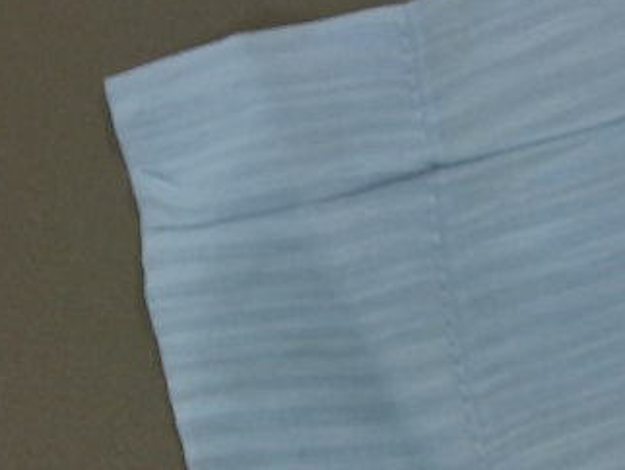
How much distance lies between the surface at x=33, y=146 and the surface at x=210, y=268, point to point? 3.5 centimetres
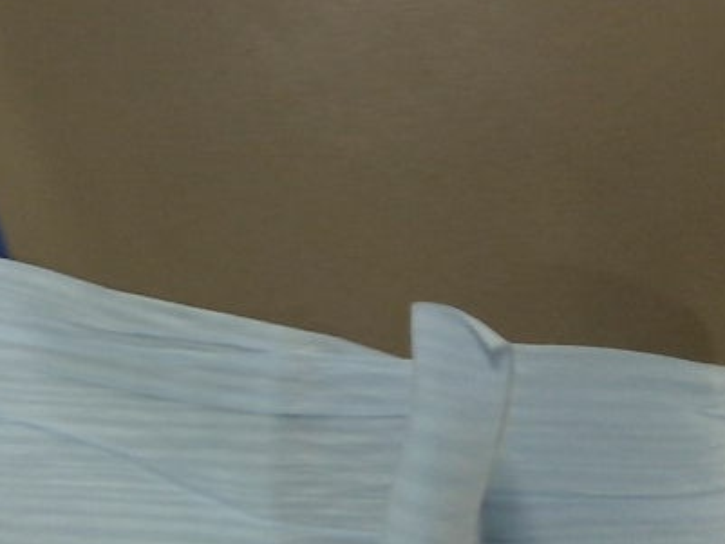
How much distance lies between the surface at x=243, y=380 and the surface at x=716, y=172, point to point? 14.3 centimetres
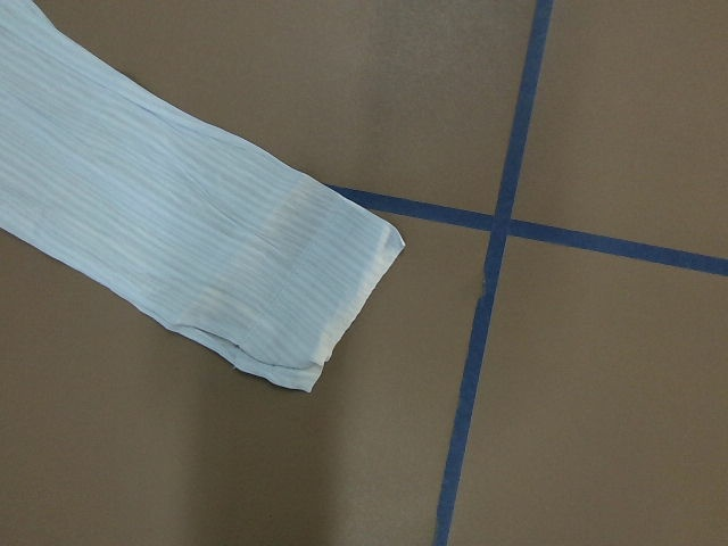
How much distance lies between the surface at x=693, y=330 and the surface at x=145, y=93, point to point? 36.4 centimetres
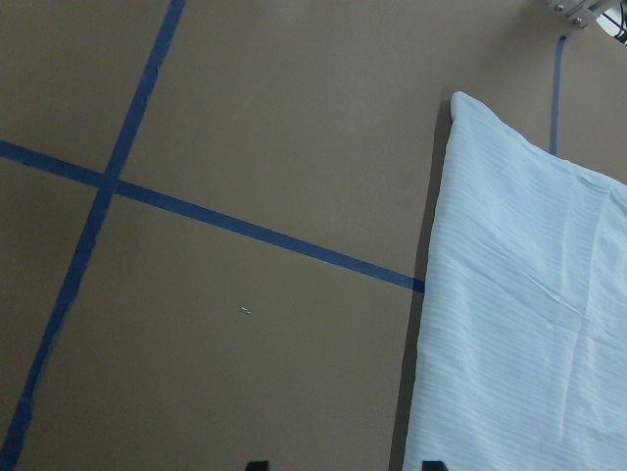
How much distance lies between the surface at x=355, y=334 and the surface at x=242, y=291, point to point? 9.4 centimetres
